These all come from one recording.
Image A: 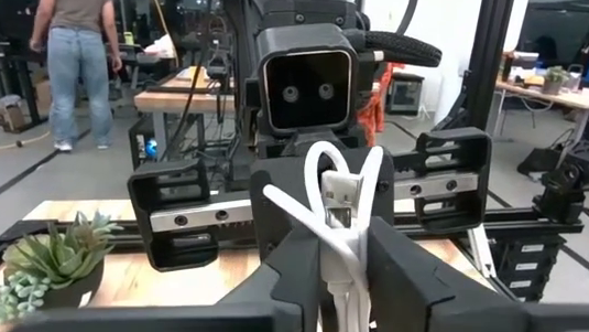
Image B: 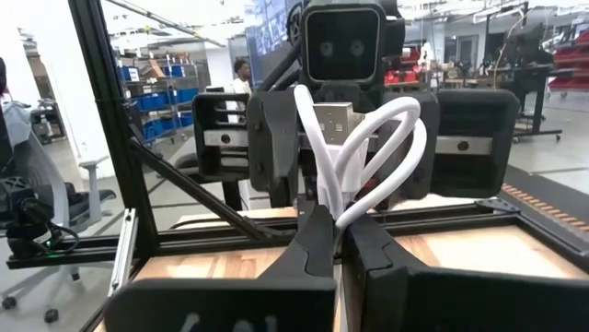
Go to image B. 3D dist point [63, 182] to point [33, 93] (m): 3.0
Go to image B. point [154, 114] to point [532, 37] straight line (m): 5.8
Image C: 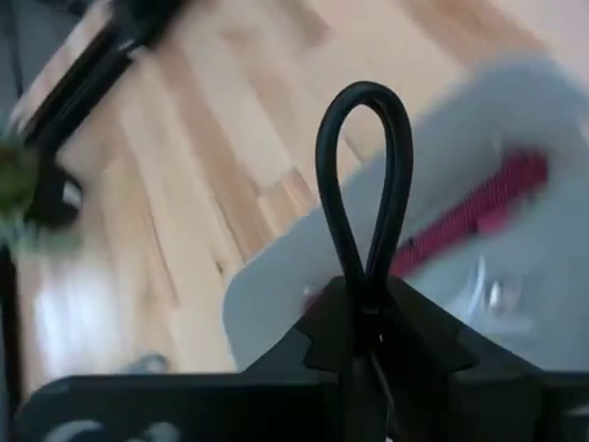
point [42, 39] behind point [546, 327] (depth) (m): 2.6
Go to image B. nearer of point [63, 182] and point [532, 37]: point [63, 182]
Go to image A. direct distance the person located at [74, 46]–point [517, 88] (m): 3.7
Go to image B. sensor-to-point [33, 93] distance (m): 3.7
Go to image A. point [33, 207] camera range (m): 2.2
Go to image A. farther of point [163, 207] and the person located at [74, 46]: person located at [74, 46]
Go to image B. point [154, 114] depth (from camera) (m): 4.9
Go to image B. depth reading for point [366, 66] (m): 0.2
